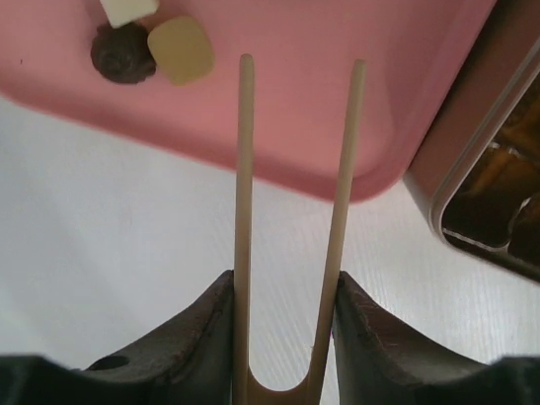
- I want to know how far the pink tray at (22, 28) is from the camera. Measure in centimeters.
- I'd say 19.3 centimeters.
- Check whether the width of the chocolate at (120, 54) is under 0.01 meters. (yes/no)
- no
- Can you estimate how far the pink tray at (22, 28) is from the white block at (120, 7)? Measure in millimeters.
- The distance is about 55 millimeters.
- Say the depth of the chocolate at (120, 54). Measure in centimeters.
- 18.5 centimeters, roughly.
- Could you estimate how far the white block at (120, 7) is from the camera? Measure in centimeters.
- 17.6 centimeters, roughly.
